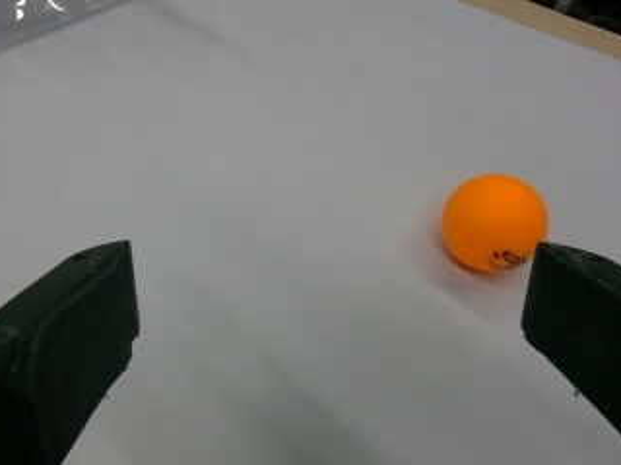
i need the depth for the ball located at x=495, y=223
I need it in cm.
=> around 15.8 centimeters
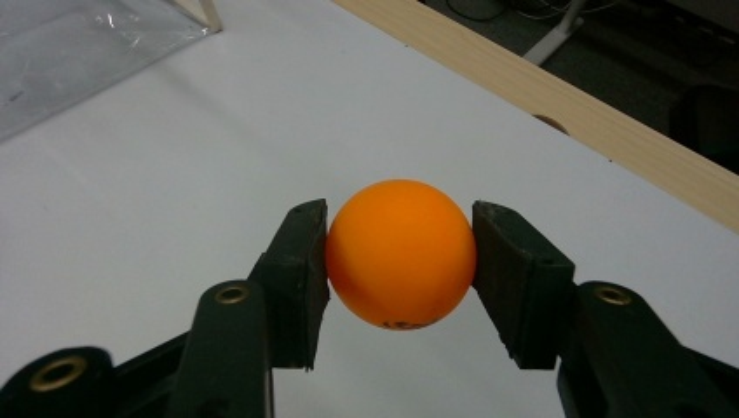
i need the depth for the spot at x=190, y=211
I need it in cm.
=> around 24.4 centimeters
